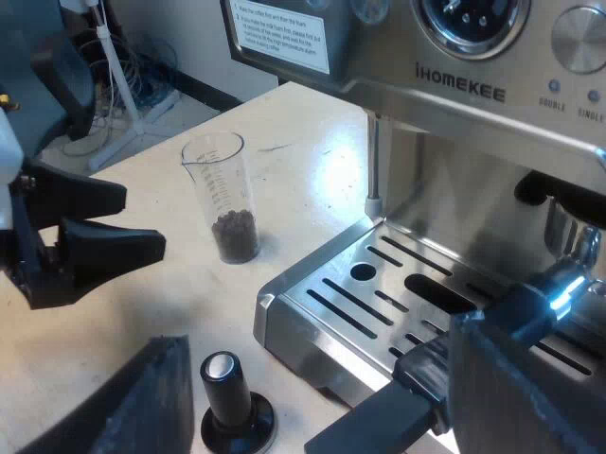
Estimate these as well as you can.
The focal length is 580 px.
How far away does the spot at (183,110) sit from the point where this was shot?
Somewhere near 242.7cm.

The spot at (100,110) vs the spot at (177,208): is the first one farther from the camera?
Yes

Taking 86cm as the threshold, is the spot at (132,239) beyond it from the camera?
No

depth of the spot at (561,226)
It's about 26.4cm away.

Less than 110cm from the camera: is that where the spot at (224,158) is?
Yes

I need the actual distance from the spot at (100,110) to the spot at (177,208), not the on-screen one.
The distance is about 192.9cm.

